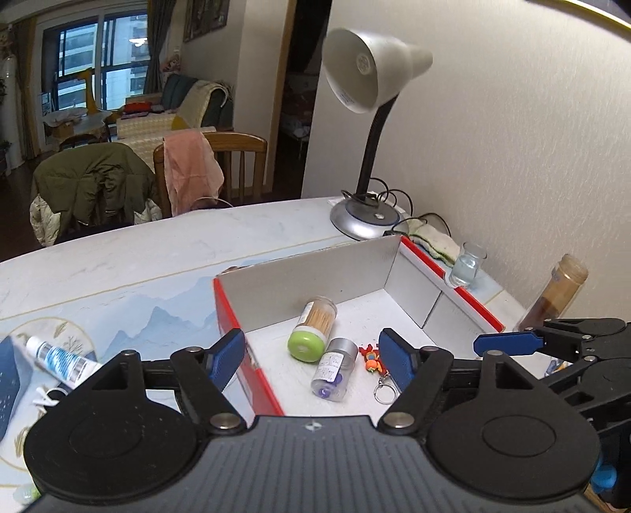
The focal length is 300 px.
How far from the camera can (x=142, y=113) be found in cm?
232.8

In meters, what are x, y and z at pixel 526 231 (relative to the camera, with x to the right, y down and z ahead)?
(0.491, -0.073, 0.547)

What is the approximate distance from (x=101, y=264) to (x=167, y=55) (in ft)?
15.178

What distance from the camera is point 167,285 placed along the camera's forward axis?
0.438 m

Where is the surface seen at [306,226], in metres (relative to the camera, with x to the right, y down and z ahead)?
(-0.014, -0.079, 0.633)

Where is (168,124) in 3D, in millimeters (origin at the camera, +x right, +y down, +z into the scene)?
(-1246, -1204, 2133)

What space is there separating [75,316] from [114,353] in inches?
4.43

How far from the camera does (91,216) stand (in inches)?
40.09

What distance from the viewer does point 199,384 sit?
7.7cm

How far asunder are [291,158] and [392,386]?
3172 millimetres

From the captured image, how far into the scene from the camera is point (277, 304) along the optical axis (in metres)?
0.389

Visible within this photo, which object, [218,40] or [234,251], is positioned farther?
[218,40]

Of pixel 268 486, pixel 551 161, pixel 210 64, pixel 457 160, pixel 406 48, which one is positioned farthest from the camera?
pixel 210 64

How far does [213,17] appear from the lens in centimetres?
190.1

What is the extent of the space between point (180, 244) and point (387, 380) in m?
0.430

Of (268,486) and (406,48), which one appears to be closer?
(268,486)

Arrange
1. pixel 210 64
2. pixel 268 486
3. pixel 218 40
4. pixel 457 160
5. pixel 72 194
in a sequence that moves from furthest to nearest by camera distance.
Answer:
pixel 210 64, pixel 218 40, pixel 72 194, pixel 457 160, pixel 268 486

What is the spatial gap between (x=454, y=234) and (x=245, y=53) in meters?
1.830

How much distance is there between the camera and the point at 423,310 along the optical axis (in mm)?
428

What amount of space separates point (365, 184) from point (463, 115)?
0.321 metres

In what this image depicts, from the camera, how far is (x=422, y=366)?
0.287ft

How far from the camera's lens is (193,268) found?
18.86 inches
